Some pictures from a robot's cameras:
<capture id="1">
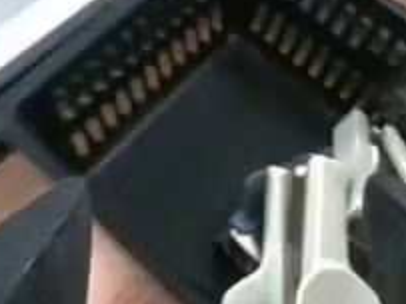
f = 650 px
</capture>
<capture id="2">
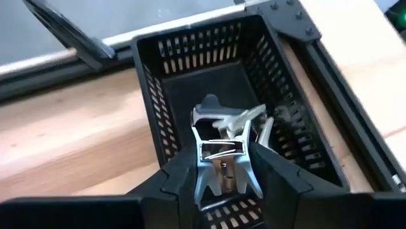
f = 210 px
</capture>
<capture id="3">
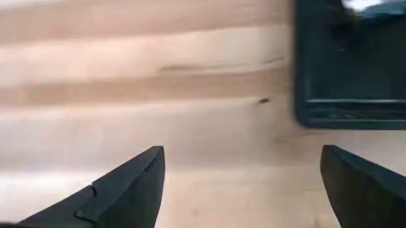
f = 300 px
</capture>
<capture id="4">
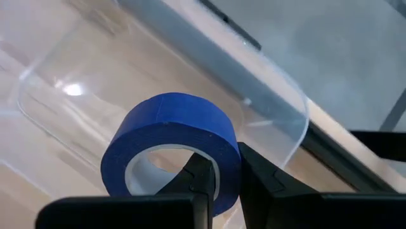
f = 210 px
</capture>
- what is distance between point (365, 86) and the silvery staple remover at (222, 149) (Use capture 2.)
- 0.21 m
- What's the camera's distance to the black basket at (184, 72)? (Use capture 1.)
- 0.24 m
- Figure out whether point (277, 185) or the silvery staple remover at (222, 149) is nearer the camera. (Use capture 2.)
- point (277, 185)
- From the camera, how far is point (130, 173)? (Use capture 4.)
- 0.09 m
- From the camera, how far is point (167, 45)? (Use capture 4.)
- 0.18 m
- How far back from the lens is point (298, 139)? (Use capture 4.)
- 0.19 m
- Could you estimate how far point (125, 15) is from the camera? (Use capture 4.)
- 0.18 m
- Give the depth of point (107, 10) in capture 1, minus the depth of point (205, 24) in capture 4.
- 0.03 m
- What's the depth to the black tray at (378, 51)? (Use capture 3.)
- 0.17 m
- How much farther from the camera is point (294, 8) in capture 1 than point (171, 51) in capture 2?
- 0.04 m
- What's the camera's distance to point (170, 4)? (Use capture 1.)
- 0.21 m
